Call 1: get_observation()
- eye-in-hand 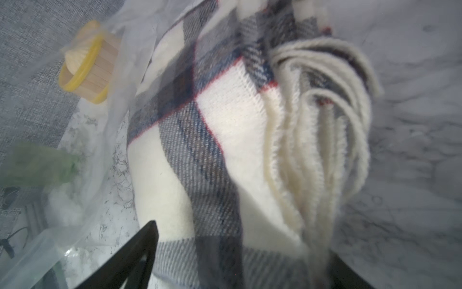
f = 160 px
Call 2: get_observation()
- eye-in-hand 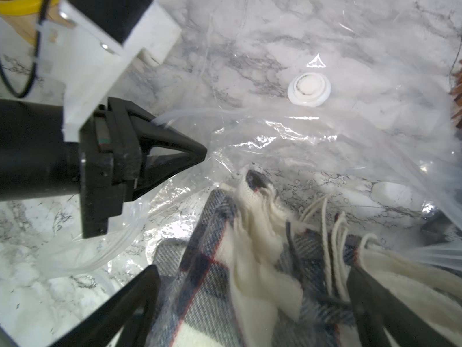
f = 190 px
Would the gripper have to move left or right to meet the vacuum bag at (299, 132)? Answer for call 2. right
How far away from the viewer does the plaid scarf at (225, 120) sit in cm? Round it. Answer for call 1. 10
